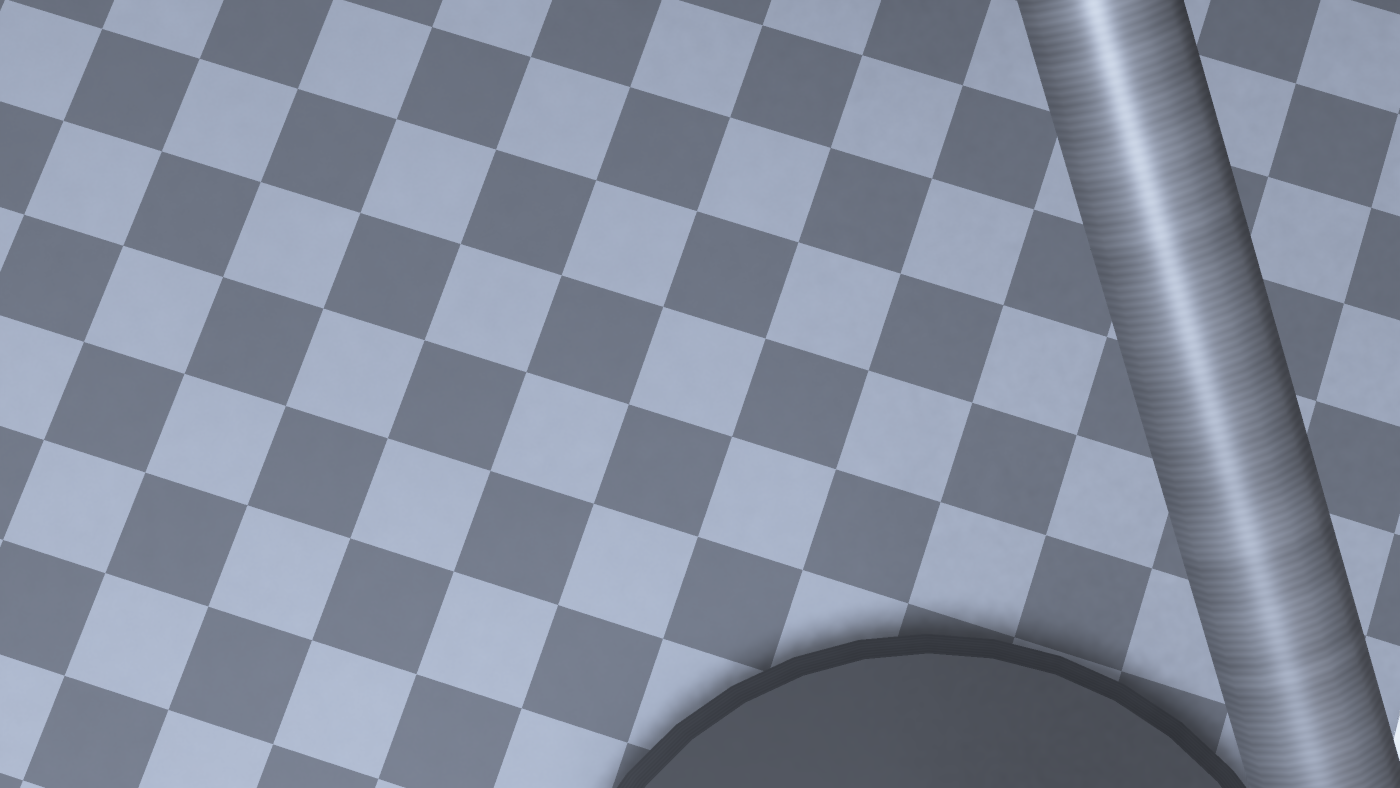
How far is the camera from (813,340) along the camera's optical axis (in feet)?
2.145

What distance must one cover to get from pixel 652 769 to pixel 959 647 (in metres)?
0.063

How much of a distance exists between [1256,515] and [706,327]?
16.36 inches

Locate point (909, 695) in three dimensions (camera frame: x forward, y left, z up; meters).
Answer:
(0.611, -0.040, -0.057)

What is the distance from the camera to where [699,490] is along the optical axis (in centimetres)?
64.4

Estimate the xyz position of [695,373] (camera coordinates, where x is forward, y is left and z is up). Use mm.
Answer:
(652, 1, 4)

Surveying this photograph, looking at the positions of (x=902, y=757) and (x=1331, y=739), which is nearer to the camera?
(x=1331, y=739)

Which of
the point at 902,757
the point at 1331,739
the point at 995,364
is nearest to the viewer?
the point at 1331,739

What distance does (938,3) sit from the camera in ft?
2.218

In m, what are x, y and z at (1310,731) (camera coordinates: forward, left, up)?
(0.246, -0.047, -0.026)

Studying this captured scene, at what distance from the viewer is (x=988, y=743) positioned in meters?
0.608

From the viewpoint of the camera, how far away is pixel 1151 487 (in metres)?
0.644

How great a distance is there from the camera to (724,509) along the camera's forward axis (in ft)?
2.110

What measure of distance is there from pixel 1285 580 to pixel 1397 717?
400 mm

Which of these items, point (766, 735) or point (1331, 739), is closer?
point (1331, 739)

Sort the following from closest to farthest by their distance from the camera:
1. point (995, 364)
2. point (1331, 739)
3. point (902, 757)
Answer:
1. point (1331, 739)
2. point (902, 757)
3. point (995, 364)

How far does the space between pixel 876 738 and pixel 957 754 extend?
16mm

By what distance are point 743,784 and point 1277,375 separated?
37.4 centimetres

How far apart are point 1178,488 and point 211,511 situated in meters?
0.422

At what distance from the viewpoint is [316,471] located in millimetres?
646

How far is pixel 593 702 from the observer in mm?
631

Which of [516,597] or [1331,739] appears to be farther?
[516,597]

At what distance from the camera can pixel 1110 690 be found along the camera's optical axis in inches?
24.14
